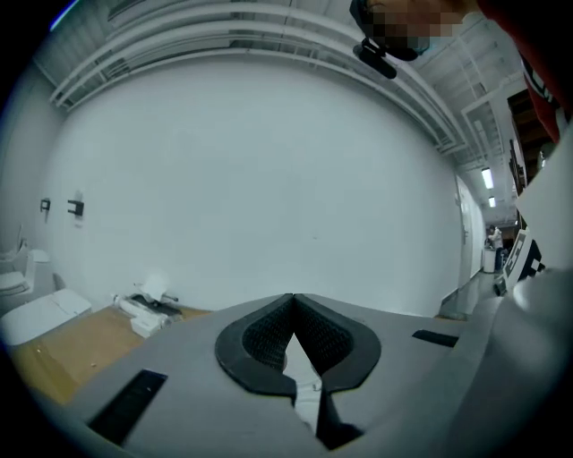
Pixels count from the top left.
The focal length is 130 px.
the point at x=386, y=259 camera distance (metres): 0.723
nearer of the point at x=366, y=209 and the point at x=192, y=202: point at x=192, y=202
the point at x=208, y=196 compared to the point at x=347, y=239, nearer: point at x=208, y=196
distance camera to the point at x=301, y=181 (metres): 0.660
distance camera to the point at x=193, y=251 (metres): 0.522
